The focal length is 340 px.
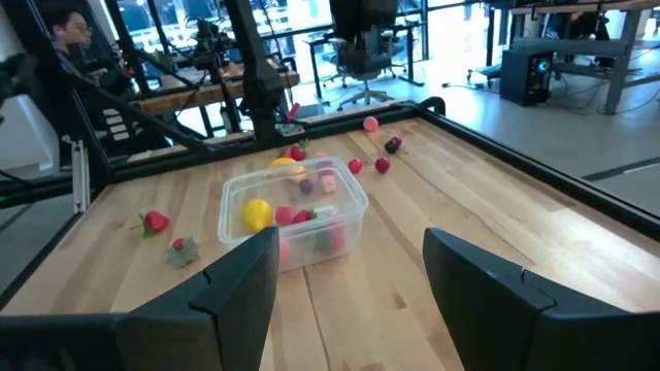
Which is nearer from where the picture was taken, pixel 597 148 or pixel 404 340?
pixel 404 340

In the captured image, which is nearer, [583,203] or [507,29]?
[583,203]

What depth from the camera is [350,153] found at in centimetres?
68.6

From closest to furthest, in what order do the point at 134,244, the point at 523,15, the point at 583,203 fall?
the point at 583,203, the point at 134,244, the point at 523,15

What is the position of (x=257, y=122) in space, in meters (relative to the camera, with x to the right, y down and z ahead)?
(-0.158, -0.141, 0.741)

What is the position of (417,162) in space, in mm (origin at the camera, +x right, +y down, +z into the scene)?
(158, -42, 602)

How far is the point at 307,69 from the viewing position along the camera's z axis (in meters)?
3.641

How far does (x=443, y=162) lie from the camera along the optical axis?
1.921 feet

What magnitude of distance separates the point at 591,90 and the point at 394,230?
3.764 m

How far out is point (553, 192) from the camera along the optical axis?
45.6 centimetres

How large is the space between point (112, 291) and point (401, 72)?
4359 mm

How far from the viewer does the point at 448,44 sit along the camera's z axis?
425.3 centimetres

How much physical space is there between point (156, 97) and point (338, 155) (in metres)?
1.472

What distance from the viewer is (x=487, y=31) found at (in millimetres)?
3707

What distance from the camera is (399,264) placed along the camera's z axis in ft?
1.233

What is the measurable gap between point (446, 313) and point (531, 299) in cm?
3.3

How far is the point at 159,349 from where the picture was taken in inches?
1.58
